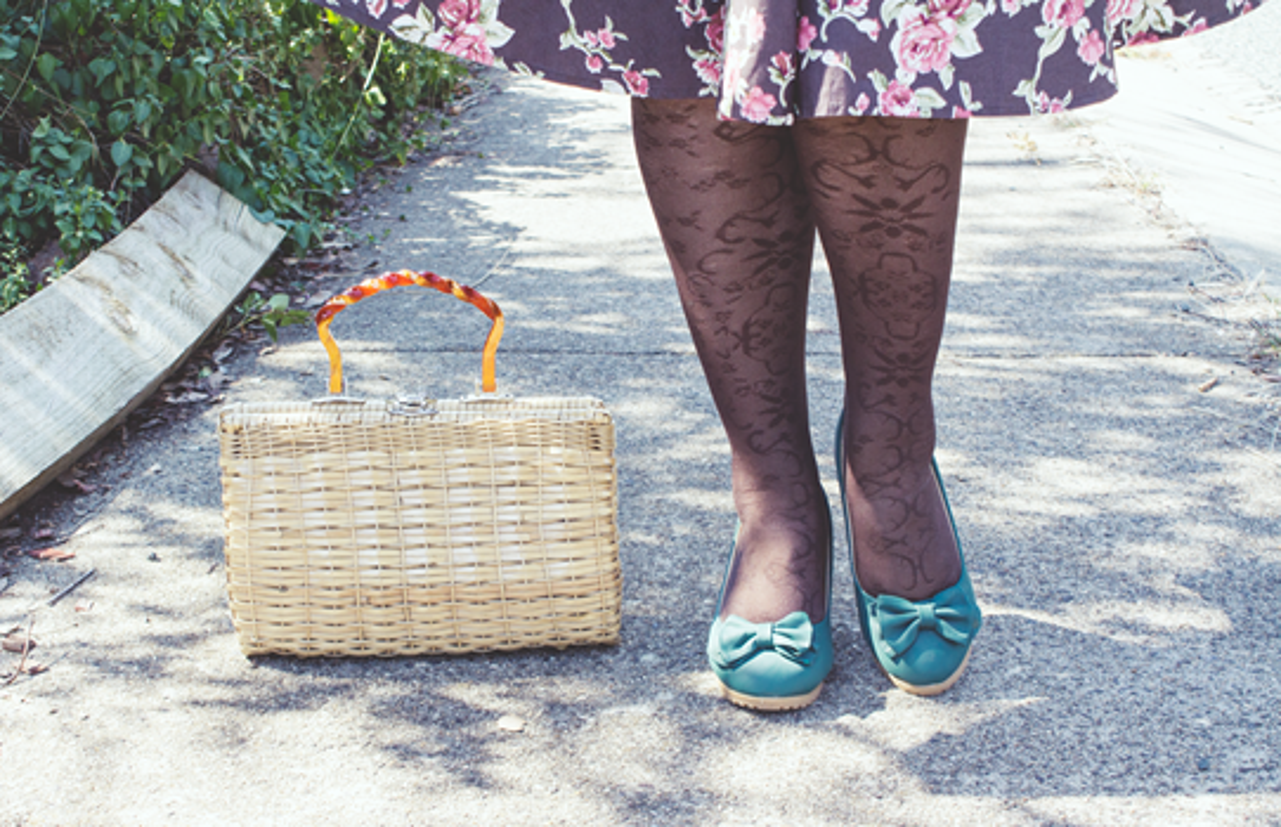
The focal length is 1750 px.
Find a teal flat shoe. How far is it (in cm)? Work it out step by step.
Location: (915, 622)
Edges: (842, 412), (941, 691)
Span in pixels = √((941 - 842)² + (691 - 412)²) = 296 px
Actual span ≈ 20.1 cm
Depth = focal length × actual span / span in pixels = 1750 × 20.1 / 296 = 118.8 cm
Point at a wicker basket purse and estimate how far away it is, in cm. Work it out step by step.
Location: (419, 513)
Edges: (225, 509), (613, 518)
Span in pixels = √((613 - 225)² + (518 - 509)²) = 388 px
Actual span ≈ 27.0 cm
Depth = focal length × actual span / span in pixels = 1750 × 27.0 / 388 = 121.8 cm
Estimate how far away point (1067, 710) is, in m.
1.173
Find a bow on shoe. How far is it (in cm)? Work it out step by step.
Location: (764, 639)
Edges: (712, 653), (811, 636)
Span in pixels = √((811 - 712)² + (653 - 636)²) = 100 px
Actual span ≈ 6.8 cm
Depth = focal length × actual span / span in pixels = 1750 × 6.8 / 100 = 119.0 cm
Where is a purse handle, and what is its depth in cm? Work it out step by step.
Location: (405, 282)
Edges: (317, 315), (502, 322)
Span in pixels = √((502 - 317)² + (322 - 315)²) = 185 px
Actual span ≈ 12.9 cm
Depth = focal length × actual span / span in pixels = 1750 × 12.9 / 185 = 122.0 cm
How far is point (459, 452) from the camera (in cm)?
120.8
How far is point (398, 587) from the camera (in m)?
1.217
